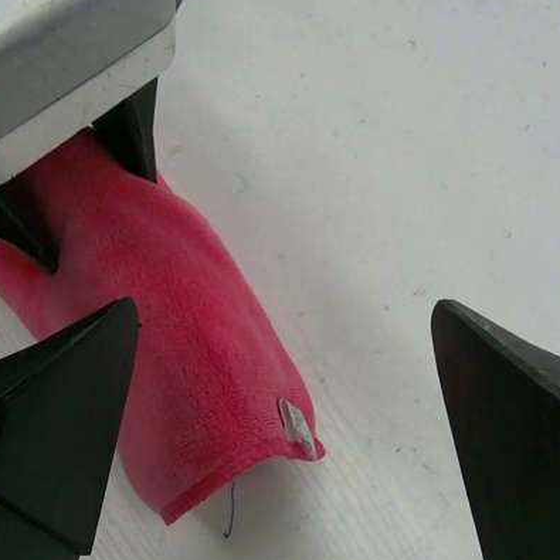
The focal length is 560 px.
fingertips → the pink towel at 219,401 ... 0.044 metres.
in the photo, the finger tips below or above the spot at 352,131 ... Below.
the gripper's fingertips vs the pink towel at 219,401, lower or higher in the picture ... Higher.
